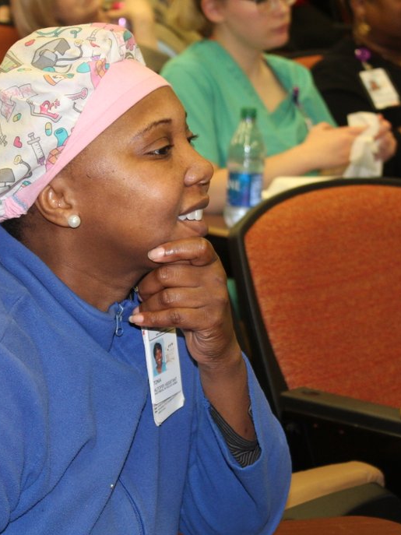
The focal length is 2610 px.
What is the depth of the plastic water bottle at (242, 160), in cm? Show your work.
Edge pixels: (245, 107), (237, 222)
Physical span: about 18.8 cm
Apparent span = sqrt((245 - 237)^2 + (222 - 107)^2) = 115 px
Distance = focal length * physical span / apparent span = 2610 * 18.8 / 115 = 426.7 cm
